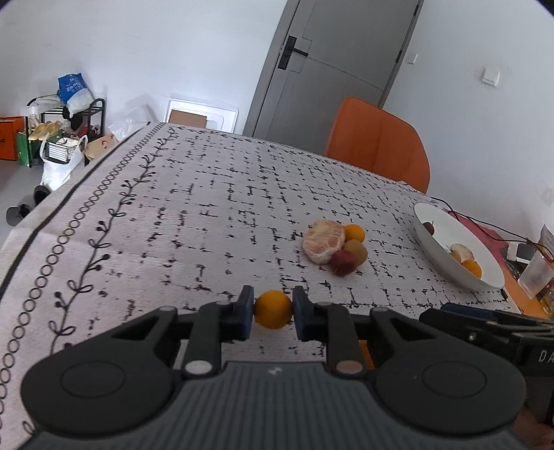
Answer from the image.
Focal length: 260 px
> Do you think the orange chair near (377, 142) or the surface at (429, 294) is closer to the camera? Answer in a sentence.
Of the orange chair near (377, 142) and the surface at (429, 294), the shallower in depth is the surface at (429, 294).
> Checking: how far is the peeled citrus near (324, 242) from my camera right now? Answer in a sentence.
The camera sees the peeled citrus near (324, 242) at a depth of 242 mm.
> Identify whichever of the surface at (355, 200) and the surface at (422, 235) lies farther from the camera. Answer in a sentence.
Between the surface at (355, 200) and the surface at (422, 235), the one lying at greater depth is the surface at (355, 200).
